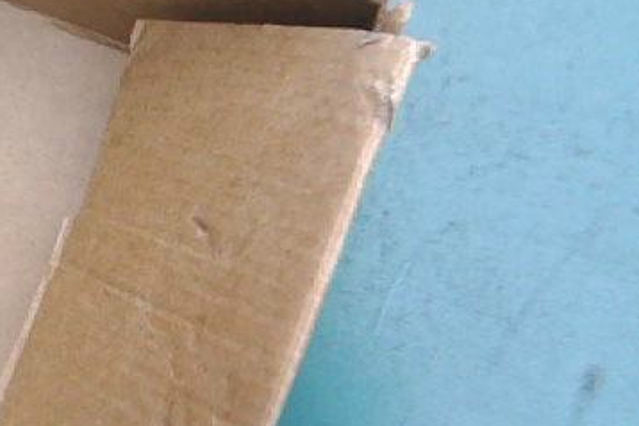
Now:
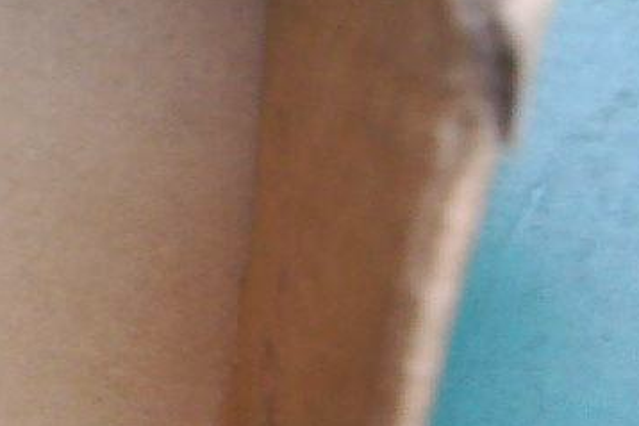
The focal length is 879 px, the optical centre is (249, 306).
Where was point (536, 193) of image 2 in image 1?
[407, 264]
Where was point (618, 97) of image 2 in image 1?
[450, 224]
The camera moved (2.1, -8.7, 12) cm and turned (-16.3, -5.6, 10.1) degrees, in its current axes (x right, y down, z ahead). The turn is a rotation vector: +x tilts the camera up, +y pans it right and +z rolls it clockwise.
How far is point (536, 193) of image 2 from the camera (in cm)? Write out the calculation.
Same point in image 1: (407, 264)
Lens distortion: small
Corrected for the turn = (407, 264) rotated by (16.3, 5.6, -10.1) degrees = (476, -39)
Disparity in y = -39 - 193 = -232 px
Pixels from centre = -39 - 306 = -345 px
Depth = (focal length × move down - pixels from centre × move ahead) / disparity = (879 × (-8.7) - (-345) × 12) / (-232) = (-7647.3 - (-4140)) / (-232) = -3507.3 / (-232) = 15.1 cm
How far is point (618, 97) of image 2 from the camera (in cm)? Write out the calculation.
Same point in image 1: (450, 224)
Lens distortion: small
Corrected for the turn = (450, 224) rotated by (16.3, 5.6, -10.1) degrees = (519, -95)
Disparity in y = -95 - 97 = -192 px
Pixels from centre = -95 - 306 = -401 px
Depth = (focal length × move down - pixels from centre × move ahead) / disparity = (879 × (-8.7) - (-401) × 12) / (-192) = (-7647.3 - (-4812)) / (-192) = -2835.3 / (-192) = 14.8 cm
